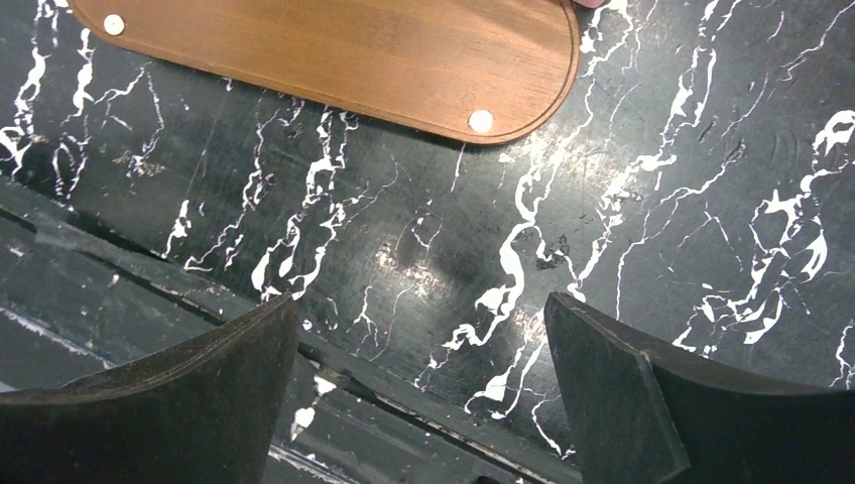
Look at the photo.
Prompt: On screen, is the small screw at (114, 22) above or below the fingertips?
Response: above

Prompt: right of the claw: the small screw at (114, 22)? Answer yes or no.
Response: no

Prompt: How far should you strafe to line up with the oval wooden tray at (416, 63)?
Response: right by 4 mm

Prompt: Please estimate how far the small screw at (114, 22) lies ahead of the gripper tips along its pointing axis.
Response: ~184 mm

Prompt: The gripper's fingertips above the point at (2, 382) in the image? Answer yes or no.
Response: yes

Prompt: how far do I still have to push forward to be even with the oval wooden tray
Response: ~153 mm

